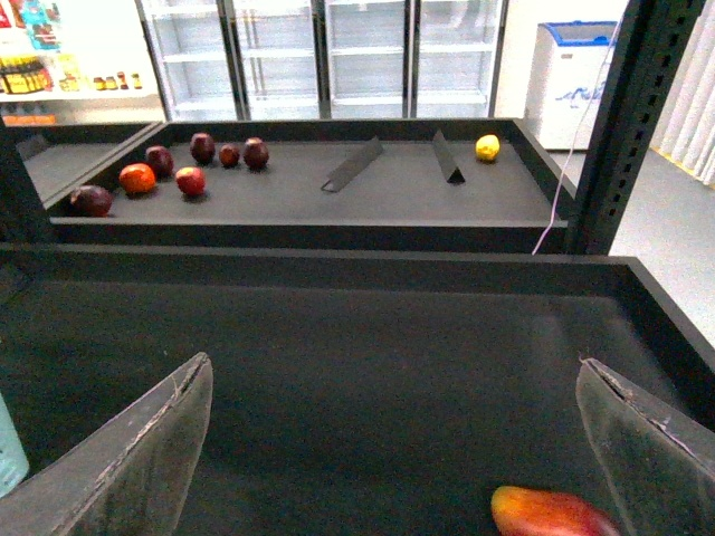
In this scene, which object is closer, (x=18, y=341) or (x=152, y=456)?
(x=152, y=456)

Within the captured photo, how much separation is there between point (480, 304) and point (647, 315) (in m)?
0.258

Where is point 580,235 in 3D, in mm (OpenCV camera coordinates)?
(414, -71, 823)

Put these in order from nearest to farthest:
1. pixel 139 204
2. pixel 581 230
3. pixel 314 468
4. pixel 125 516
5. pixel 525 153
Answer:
pixel 125 516 < pixel 314 468 < pixel 581 230 < pixel 139 204 < pixel 525 153

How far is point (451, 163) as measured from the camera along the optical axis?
123.3cm

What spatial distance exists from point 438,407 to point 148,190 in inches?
37.49

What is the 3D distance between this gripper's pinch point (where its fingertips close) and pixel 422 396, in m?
0.544

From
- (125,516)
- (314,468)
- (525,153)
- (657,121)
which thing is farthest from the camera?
(525,153)

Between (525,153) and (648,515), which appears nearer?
(648,515)

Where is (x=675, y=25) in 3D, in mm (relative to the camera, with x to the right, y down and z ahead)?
(425, -332, 590)

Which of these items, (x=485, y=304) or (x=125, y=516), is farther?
(x=485, y=304)

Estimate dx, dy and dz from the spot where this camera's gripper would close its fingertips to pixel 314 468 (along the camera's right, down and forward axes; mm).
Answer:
(-59, 209, 425)

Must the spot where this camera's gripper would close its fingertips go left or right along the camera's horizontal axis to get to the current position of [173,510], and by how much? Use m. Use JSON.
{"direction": "left", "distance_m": 0.042}

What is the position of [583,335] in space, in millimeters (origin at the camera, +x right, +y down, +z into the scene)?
(367, 101, 718)

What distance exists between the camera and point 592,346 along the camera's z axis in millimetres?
696

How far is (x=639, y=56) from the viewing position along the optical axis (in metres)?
0.630

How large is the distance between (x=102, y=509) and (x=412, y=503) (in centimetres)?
48.9

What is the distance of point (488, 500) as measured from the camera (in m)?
0.488

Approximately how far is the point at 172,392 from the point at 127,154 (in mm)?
1382

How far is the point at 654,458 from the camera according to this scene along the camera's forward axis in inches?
3.02

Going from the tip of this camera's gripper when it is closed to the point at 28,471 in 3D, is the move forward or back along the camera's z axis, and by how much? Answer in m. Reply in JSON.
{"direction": "forward", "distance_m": 0.417}

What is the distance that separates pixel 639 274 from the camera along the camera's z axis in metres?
0.745

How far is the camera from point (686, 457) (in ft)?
0.230

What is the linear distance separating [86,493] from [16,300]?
37.62 inches

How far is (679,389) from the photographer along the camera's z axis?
2.018ft

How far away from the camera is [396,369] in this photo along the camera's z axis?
0.660 meters

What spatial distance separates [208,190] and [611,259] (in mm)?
940
